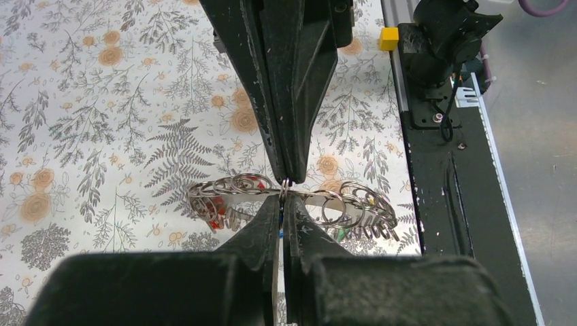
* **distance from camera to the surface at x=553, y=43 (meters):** 0.49
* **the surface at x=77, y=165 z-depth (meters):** 0.42
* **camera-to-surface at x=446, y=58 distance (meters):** 0.38
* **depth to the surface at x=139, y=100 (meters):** 0.46
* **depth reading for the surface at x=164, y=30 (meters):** 0.51
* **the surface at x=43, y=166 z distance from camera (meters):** 0.42
